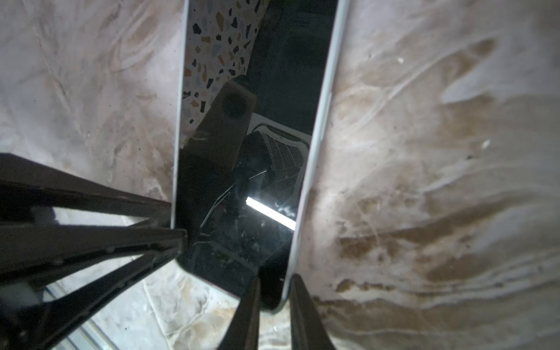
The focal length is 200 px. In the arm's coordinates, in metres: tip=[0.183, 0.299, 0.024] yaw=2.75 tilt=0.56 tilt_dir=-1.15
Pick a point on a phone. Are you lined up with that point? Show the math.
Phone: pixel (246, 162)
Where the gripper would land: (279, 277)
Gap right in the picture ≈ -0.018 m
Gap up in the picture ≈ 0.055 m
Picture right, in the arm's axes = (cos(yaw), sin(yaw)) = (cos(2.75), sin(2.75)) = (-0.924, 0.382)
Picture up, in the arm's axes = (-sin(yaw), cos(yaw)) = (-0.382, -0.924)
Move = gap right × picture right + gap up × picture up = -0.018 × (-0.924, 0.382) + 0.055 × (-0.382, -0.924) = (-0.004, -0.058) m
Goal = tip + move = (0.183, 0.299) + (-0.004, -0.058) = (0.179, 0.241) m
Distance to move = √((-0.004)² + (-0.058)²) = 0.058 m
Lined up (within 0.02 m)? 0.058 ≥ 0.02, so no
